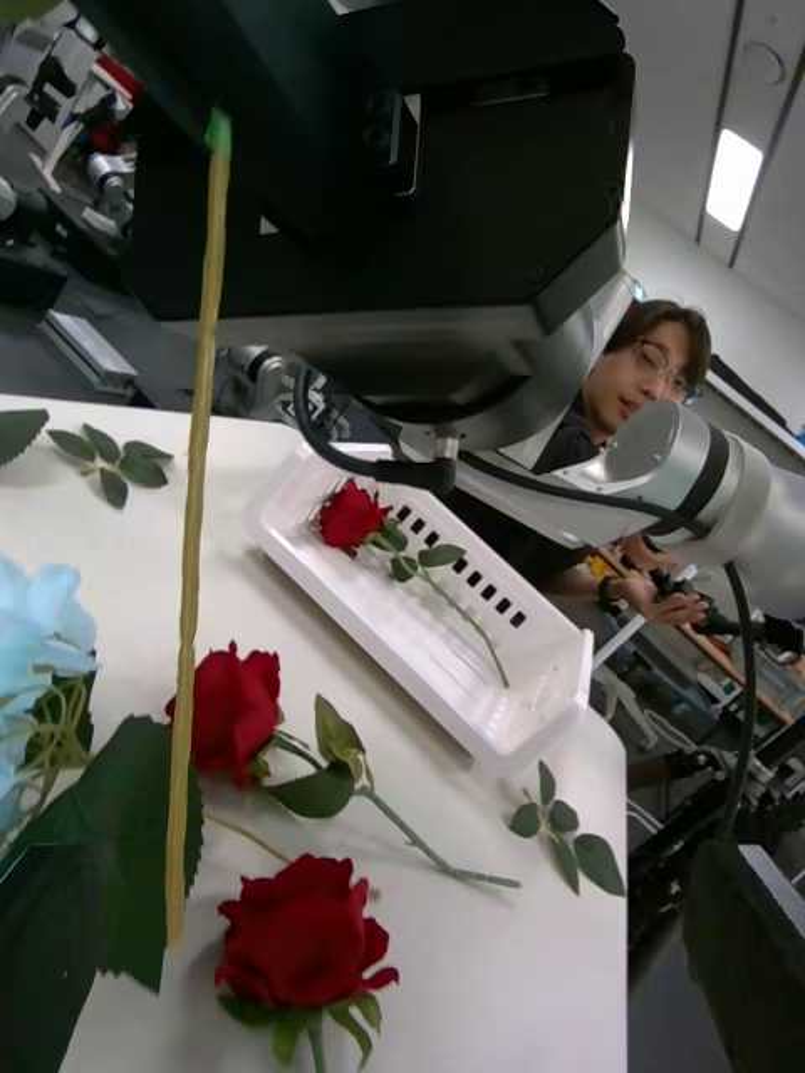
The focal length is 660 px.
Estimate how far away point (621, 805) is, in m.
0.782
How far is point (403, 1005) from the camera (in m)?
0.369
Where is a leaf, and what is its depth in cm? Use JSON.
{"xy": [596, 859], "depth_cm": 62.4}
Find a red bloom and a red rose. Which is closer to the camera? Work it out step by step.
Red bloom: at (351, 515), depth ≈ 76.1 cm
Red rose: at (306, 933), depth ≈ 30.0 cm
Compare the depths: 30.0 < 76.1
Closer to the camera: red rose
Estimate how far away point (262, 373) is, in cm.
214.3
